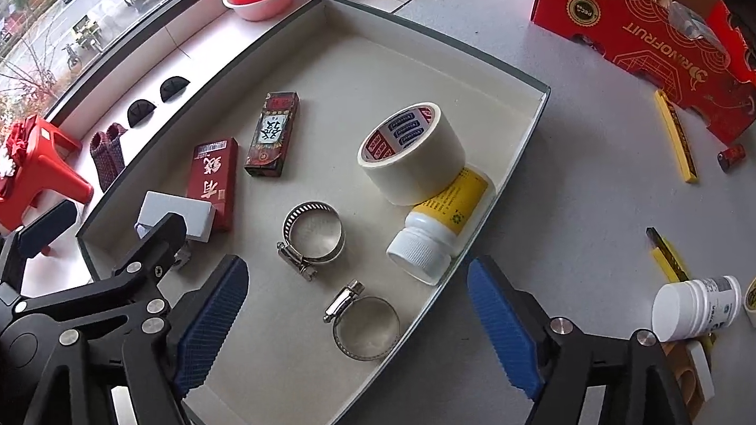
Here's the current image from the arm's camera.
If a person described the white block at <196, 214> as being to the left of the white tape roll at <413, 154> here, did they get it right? Yes
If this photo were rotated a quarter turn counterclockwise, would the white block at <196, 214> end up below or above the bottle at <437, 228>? Below
